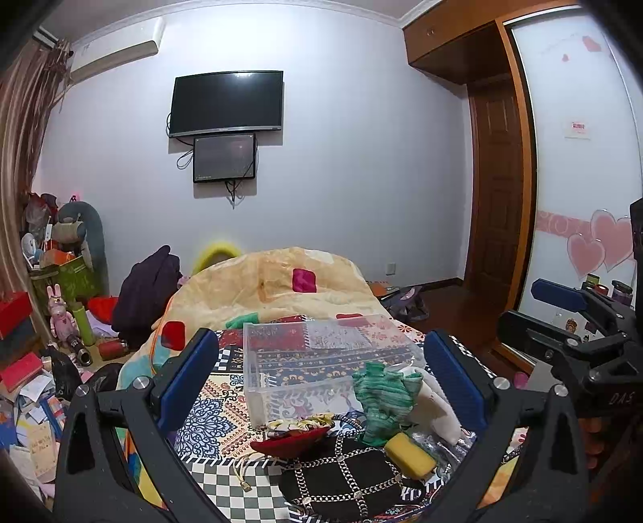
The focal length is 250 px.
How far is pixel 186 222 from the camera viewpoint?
1408 mm

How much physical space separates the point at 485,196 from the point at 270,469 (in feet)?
7.721

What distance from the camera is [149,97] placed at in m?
1.076

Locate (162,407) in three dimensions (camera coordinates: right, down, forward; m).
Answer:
(-0.051, 0.047, 0.056)

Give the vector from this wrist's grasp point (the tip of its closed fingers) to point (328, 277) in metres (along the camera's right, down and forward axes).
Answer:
(0.024, 0.028, 0.754)

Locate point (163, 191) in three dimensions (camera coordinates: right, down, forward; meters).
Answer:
(-1.013, -0.435, 1.302)

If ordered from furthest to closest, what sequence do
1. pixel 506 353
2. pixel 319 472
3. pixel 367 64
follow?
pixel 367 64 → pixel 506 353 → pixel 319 472

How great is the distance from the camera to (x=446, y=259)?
2139 millimetres

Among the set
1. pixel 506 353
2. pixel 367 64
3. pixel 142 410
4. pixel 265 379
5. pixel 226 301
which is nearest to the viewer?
pixel 142 410

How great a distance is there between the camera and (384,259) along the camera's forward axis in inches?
75.48

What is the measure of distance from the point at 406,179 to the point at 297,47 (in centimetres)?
132.0

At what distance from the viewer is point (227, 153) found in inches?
51.49

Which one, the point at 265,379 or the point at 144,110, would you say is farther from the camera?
the point at 144,110

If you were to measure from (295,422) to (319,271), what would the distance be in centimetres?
68.5

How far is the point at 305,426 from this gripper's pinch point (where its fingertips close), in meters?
0.155

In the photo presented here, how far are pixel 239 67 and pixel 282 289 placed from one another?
4.944 ft

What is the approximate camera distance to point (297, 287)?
0.817 m

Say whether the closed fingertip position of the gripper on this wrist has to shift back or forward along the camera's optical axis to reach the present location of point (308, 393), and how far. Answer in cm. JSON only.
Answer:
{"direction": "forward", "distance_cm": 13.1}

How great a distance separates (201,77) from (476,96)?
7.618ft

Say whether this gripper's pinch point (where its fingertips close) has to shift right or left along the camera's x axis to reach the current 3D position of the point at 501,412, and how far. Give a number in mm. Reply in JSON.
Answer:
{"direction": "right", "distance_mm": 53}

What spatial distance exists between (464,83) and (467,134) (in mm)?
566

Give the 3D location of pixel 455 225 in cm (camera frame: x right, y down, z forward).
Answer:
(125.4, -32.2, 206.7)

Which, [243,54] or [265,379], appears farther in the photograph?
[243,54]

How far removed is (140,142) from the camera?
115.3 cm

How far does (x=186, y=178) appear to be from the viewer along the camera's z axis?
133.1 cm

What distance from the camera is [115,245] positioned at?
125.9 cm

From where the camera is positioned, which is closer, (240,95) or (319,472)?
(319,472)
